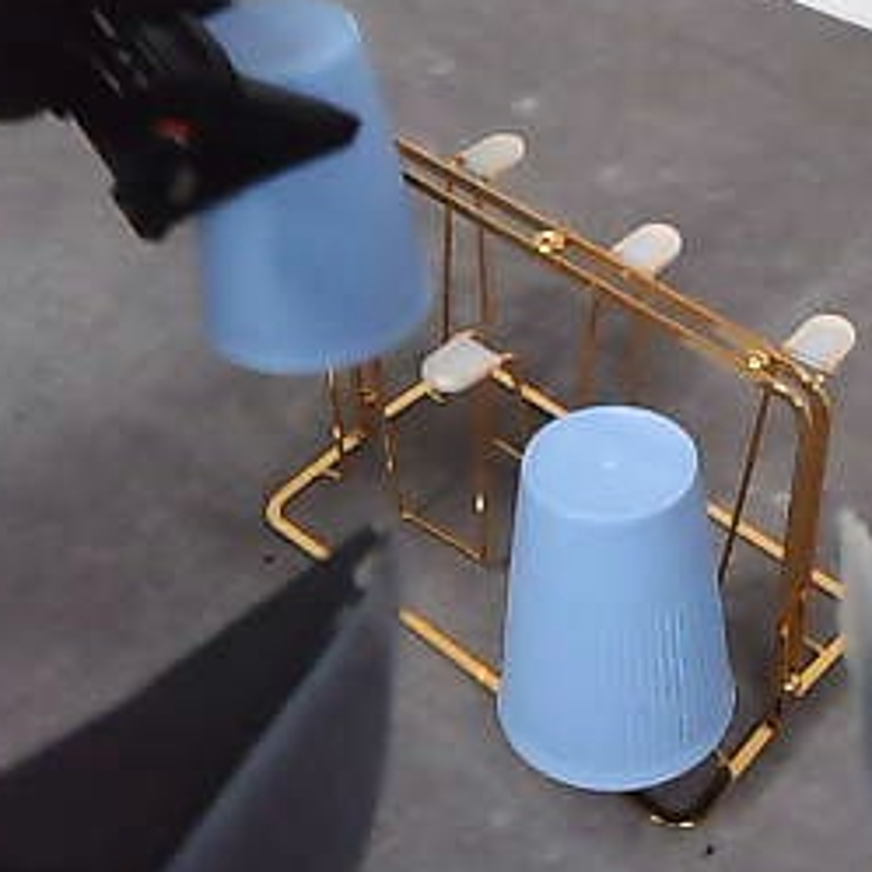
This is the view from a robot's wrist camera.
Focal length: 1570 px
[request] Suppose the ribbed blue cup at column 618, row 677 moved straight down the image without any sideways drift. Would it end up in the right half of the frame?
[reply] Yes.
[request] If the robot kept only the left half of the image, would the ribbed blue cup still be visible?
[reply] No.
